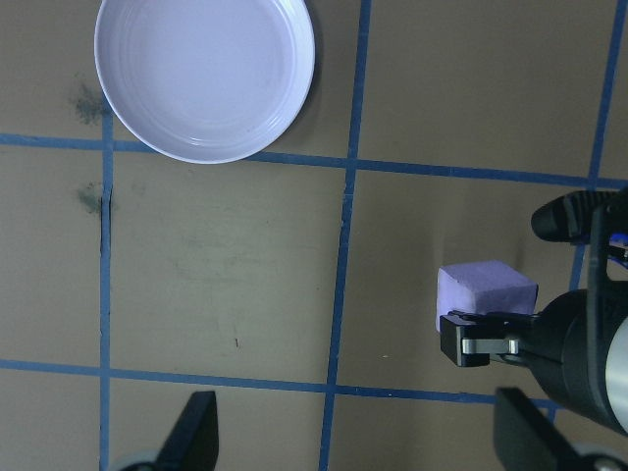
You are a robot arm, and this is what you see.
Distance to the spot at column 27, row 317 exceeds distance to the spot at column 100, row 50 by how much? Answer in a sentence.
That's about 62 millimeters.

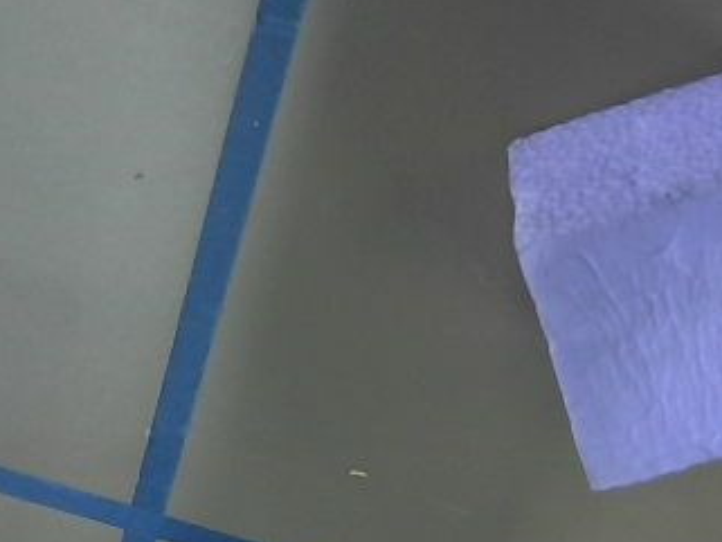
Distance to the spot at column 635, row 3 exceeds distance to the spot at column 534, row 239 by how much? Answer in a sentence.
That's about 34 millimeters.

